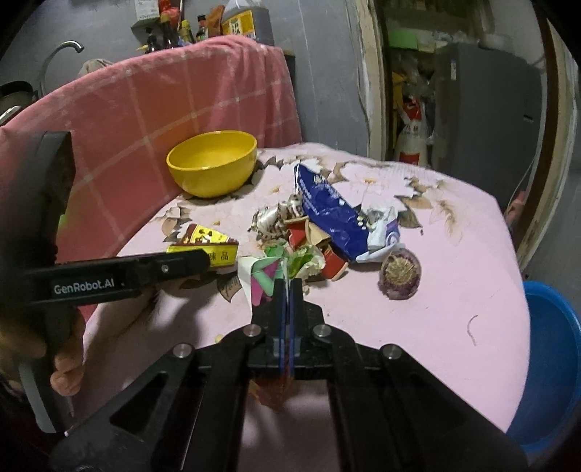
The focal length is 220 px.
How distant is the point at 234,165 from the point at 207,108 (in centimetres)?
16.5

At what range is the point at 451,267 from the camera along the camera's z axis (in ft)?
0.474

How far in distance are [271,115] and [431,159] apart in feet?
4.202

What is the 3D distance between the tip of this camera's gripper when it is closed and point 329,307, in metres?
0.043

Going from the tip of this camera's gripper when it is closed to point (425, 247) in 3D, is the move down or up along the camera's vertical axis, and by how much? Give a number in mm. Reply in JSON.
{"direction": "up", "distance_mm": 22}

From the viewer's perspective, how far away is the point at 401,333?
0.122 metres

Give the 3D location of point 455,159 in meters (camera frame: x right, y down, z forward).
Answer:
(0.774, -0.327, 0.766)

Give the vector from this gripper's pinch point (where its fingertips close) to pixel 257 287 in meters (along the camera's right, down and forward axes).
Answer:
(-0.018, -0.004, -0.002)

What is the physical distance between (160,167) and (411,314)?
362 mm

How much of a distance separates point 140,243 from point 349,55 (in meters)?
0.662

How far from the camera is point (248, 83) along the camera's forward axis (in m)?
0.386

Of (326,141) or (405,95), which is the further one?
(405,95)

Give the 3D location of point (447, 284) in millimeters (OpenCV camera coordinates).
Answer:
(125, 41, 136)

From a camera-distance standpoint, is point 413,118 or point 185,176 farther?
point 413,118

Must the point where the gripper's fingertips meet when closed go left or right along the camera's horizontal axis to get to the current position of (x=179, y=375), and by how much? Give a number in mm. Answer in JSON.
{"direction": "left", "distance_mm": 35}

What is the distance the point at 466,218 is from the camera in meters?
0.175

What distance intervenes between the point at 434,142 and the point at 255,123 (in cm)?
128.6

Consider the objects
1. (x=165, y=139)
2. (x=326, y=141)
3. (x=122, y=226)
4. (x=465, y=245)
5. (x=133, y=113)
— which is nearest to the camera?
(x=465, y=245)

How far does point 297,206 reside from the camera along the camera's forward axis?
0.671 ft

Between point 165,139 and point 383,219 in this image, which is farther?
point 165,139

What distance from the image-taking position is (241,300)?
0.165 m

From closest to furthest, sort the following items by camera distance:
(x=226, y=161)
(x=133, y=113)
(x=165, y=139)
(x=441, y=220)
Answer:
(x=441, y=220) → (x=133, y=113) → (x=165, y=139) → (x=226, y=161)

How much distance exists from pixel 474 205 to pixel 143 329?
36.9 centimetres

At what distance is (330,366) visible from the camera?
0.065 meters

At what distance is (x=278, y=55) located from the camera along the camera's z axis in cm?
43.9

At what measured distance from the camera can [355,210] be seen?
0.229m

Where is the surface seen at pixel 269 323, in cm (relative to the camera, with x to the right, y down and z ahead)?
(-0.7, 3.7, 8.4)
